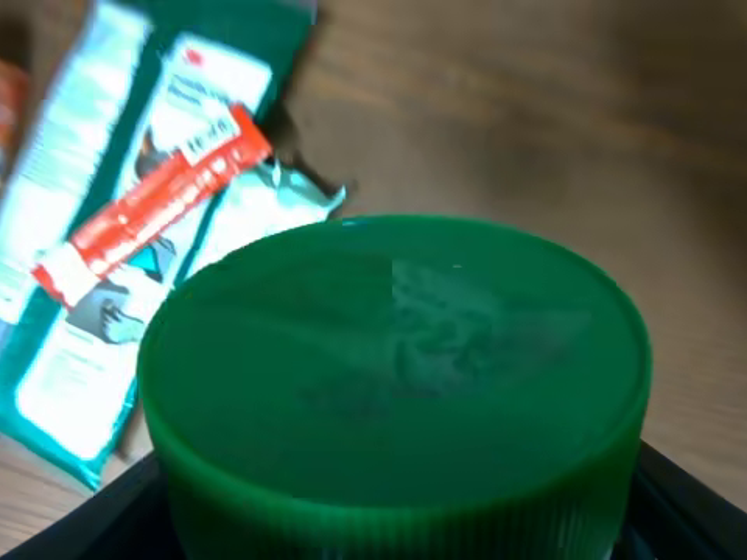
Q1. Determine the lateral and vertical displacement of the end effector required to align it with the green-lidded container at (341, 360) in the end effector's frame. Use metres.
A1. left: 0.006 and up: 0.033

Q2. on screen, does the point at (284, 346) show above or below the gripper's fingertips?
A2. above

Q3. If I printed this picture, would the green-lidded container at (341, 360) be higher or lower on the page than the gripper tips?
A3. higher

